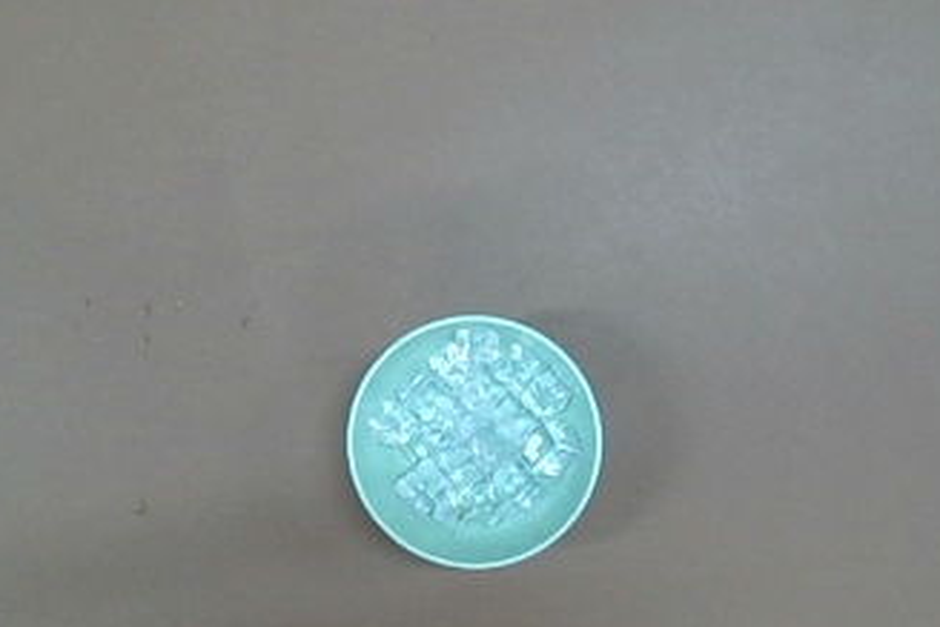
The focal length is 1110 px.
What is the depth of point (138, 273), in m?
0.63
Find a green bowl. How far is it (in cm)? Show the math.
Position in the image: (379, 465)
Edges: (348, 442), (600, 442)
Size in pixels = 600 - 348 = 252 px
Physical size ~ 13.5 cm
Depth = focal length * physical size / size in pixels = 1110 * 13.5 / 252 = 59.5 cm
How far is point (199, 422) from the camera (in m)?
0.64
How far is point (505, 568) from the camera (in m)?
0.64
